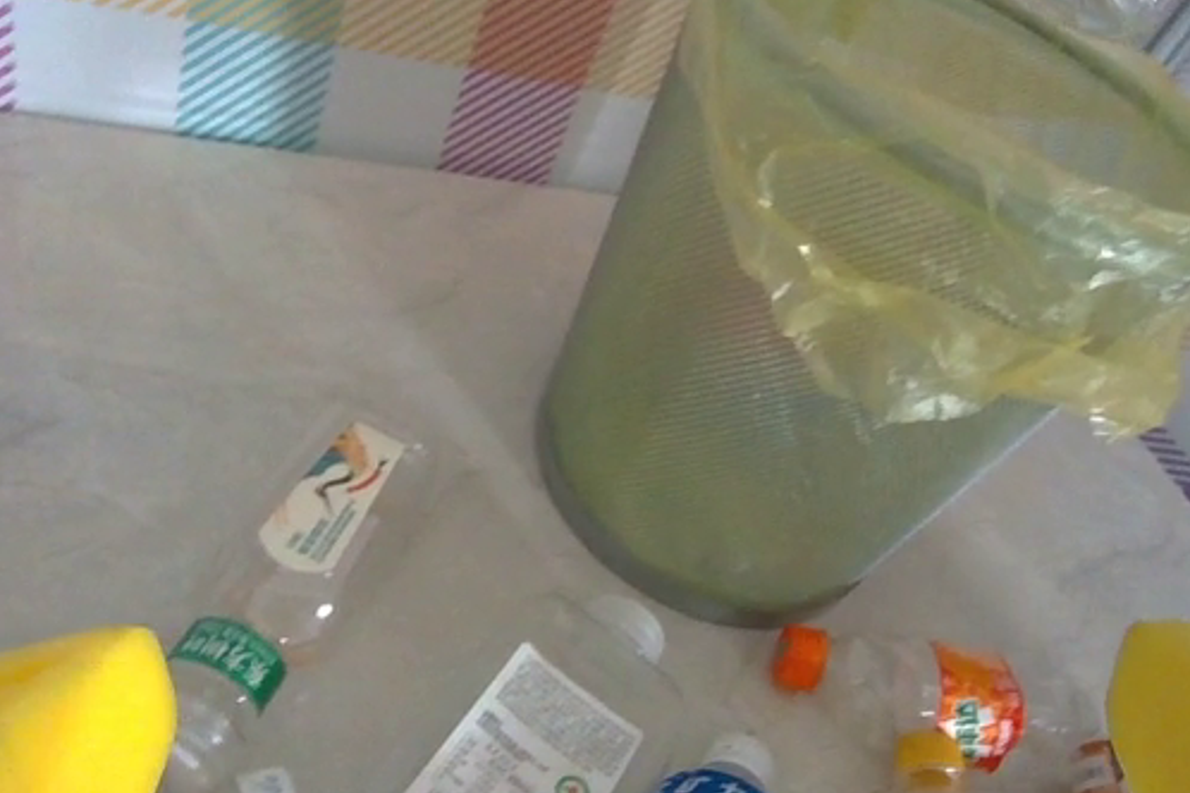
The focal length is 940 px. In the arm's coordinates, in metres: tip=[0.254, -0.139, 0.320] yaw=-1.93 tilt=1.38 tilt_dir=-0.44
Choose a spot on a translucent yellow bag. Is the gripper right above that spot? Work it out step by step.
Translucent yellow bag: at (1004, 294)
Where the gripper would land: below the picture
Error right in the picture ≈ 0.146 m
Error up in the picture ≈ 0.189 m
Picture right, in the arm's axes = (cos(yaw), sin(yaw)) = (cos(-1.93), sin(-1.93)) = (-0.352, -0.936)
Picture up, in the arm's axes = (-sin(yaw), cos(yaw)) = (0.936, -0.352)
Move = error right × picture right + error up × picture up = 0.146 × (-0.352, -0.936) + 0.189 × (0.936, -0.352) = (0.126, -0.203) m
Target = tip + move = (0.254, -0.139) + (0.126, -0.203) = (0.380, -0.342) m
Distance to move = √(0.126² + (-0.203)²) = 0.239 m
Lined up (within 0.02 m)? 0.239 ≥ 0.02, so no
